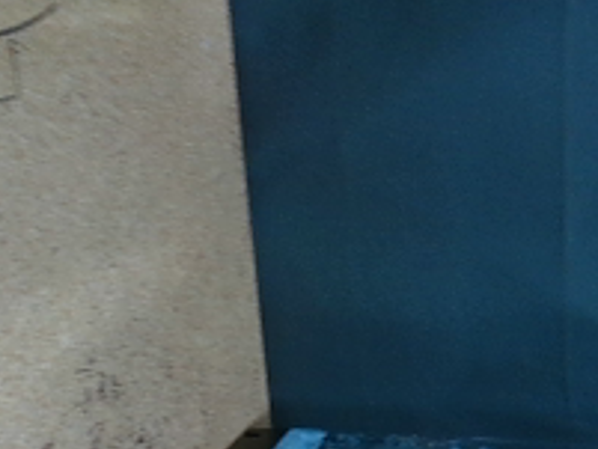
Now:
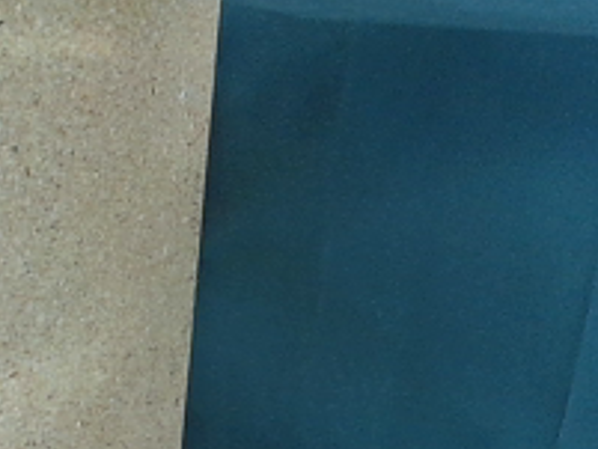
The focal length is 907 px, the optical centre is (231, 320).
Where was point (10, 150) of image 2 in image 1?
[79, 96]
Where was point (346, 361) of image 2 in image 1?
[380, 234]
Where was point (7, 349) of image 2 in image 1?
[104, 245]
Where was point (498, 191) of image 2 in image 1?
[473, 64]
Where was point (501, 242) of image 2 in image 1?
[484, 105]
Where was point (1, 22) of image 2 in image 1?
[56, 4]
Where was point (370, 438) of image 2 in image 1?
[412, 295]
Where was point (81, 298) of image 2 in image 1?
[153, 208]
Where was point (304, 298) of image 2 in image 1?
[337, 191]
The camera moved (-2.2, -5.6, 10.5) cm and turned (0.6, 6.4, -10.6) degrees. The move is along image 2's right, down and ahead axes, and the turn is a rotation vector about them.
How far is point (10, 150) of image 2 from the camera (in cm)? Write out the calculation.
In image 1: (79, 96)
Lens distortion: small
With the camera's turn undone = (79, 96) rotated by (-0.6, -6.4, 10.6) degrees = (18, 67)
Disparity in y = 67 - 150 = -83 px
Pixels from centre = 67 - 320 = -253 px
Depth = (focal length × move down - pixels from centre × move ahead) / disparity = (907 × (-5.6) - (-253) × 10.5) / (-83) = (-5079.2 - (-2656.5)) / (-83) = -2422.7 / (-83) = 29.2 cm
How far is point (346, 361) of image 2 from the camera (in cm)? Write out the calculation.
In image 1: (380, 234)
Lens distortion: small
With the camera's turn undone = (380, 234) rotated by (-0.6, -6.4, 10.6) degrees = (290, 264)
Disparity in y = 264 - 361 = -97 px
Pixels from centre = 264 - 320 = -56 px
Depth = (focal length × move down - pixels from centre × move ahead) / disparity = (907 × (-5.6) - (-56) × 10.5) / (-97) = (-5079.2 - (-588)) / (-97) = -4491.2 / (-97) = 46.3 cm
